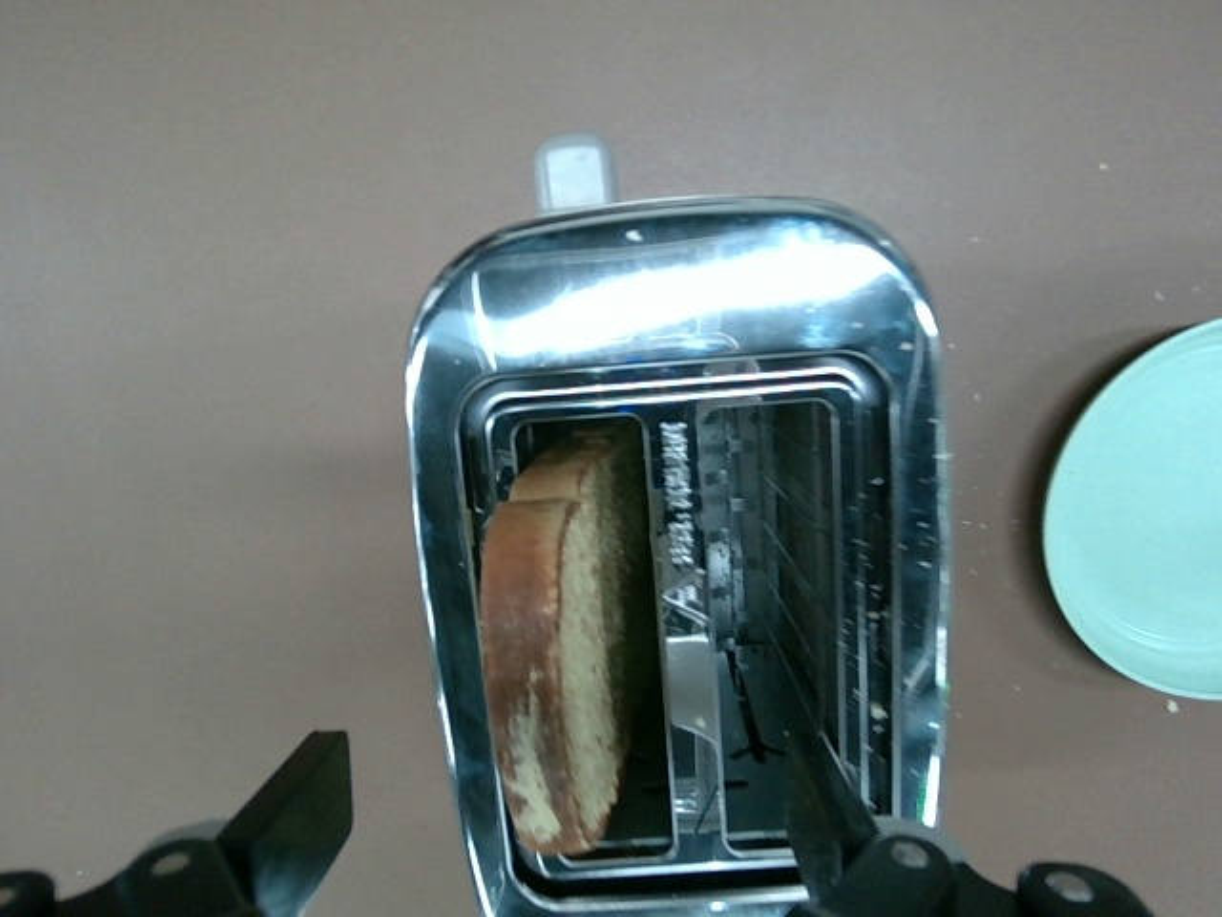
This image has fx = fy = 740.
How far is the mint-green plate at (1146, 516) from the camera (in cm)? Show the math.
Real size ≈ 16.6 cm
Edge pixels: (1131, 363), (1131, 679)
Apparent size = 679 − 363 = 316 px
Distance from the camera = focal length × real size / apparent size = 740 × 16.6 / 316 = 38.9 cm
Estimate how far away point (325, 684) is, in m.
0.417
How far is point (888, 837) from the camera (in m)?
0.110
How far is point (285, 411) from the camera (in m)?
0.389
